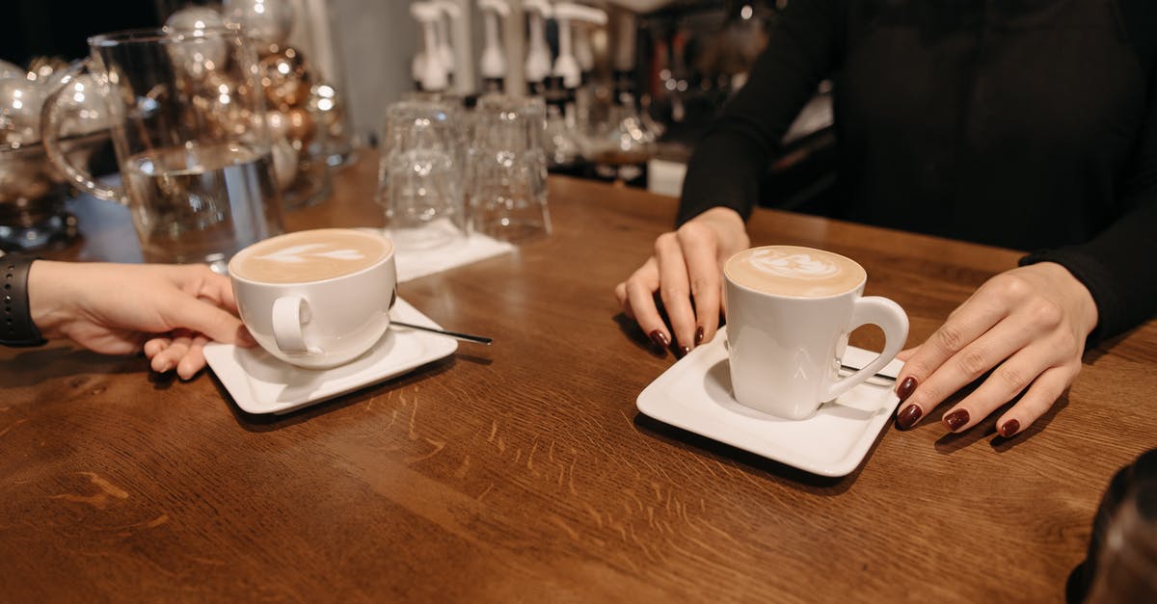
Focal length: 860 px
Q: Hey, how wide's the white coffee cup at (799, 327)? (Unit: meters) Digits only.
A: 0.097
Q: the depth at the white square saucer at (764, 432)? (Unit: meters) Digits only.
A: 0.471
Q: How far apart are the stainless steel spoon at (444, 332) and the white square saucer at (764, 432) in real space, point to point? (Unit: meters) Digits only.
A: 0.226
Q: Kindly provide the distance between the white paper napkin at (446, 256) and the white coffee cup at (799, 327). (Unit: meters) Digits only.
A: 0.395
Q: Which of the two, the stainless steel spoon at (444, 332) or the white coffee cup at (799, 327), is further from the camera?
A: stainless steel spoon
